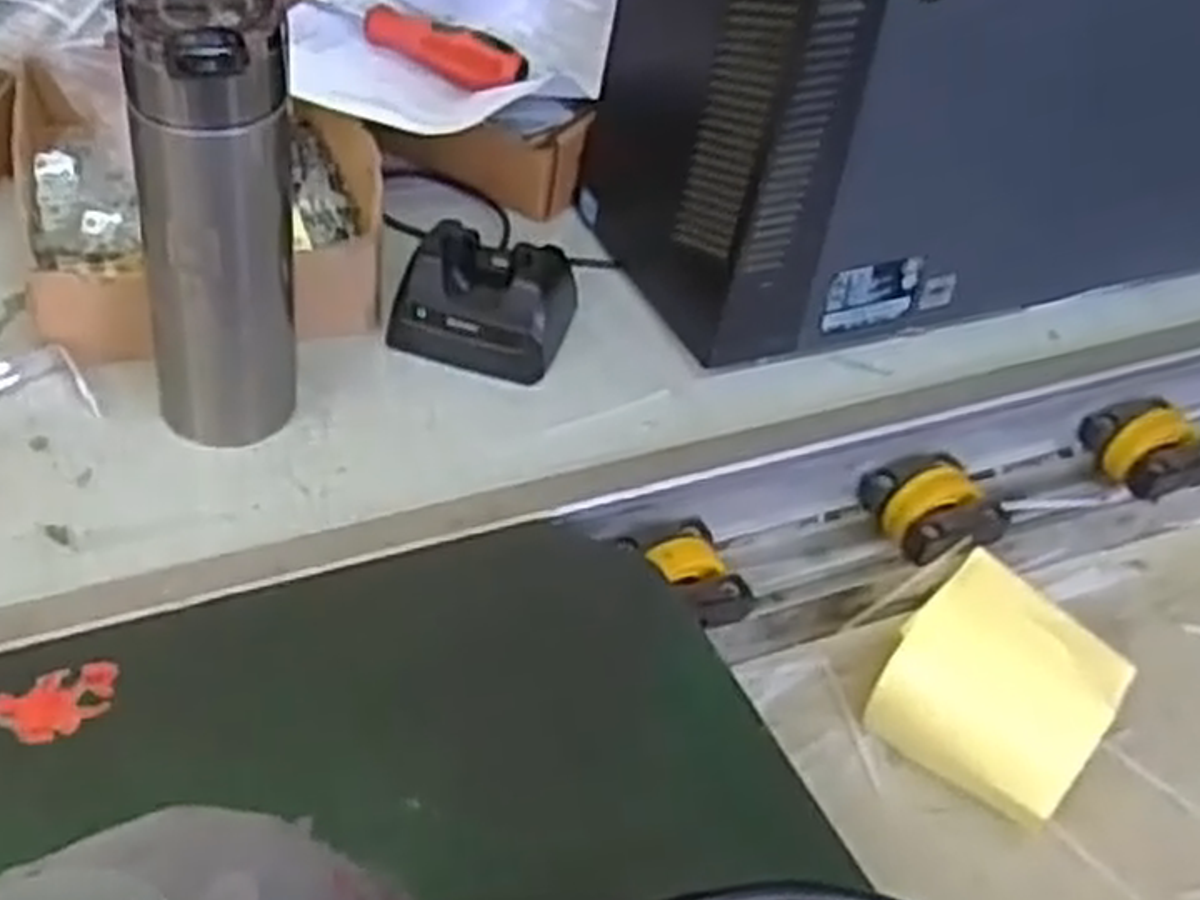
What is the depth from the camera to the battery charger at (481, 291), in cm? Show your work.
Edges: (399, 281), (570, 327)
Physical size across the line of sight ≈ 9.1 cm
Size in the image = √((570 - 399)² + (327 - 281)²) = 177 px
Focal length ≈ 1300 px
Depth = focal length × physical size / size in the image = 1300 × 9.1 / 177 = 66.8 cm
